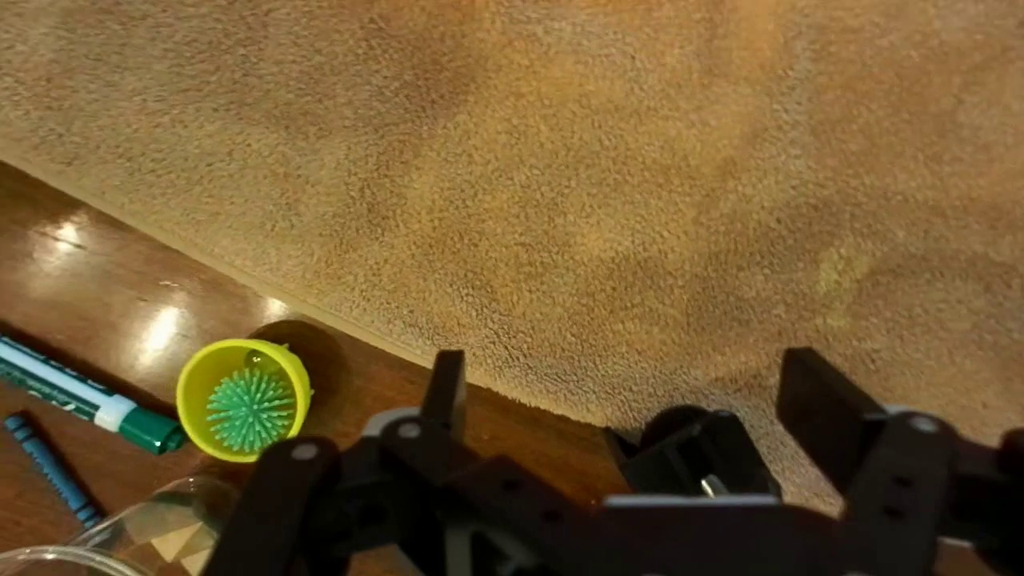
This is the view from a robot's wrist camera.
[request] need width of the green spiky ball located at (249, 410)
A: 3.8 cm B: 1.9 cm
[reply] A
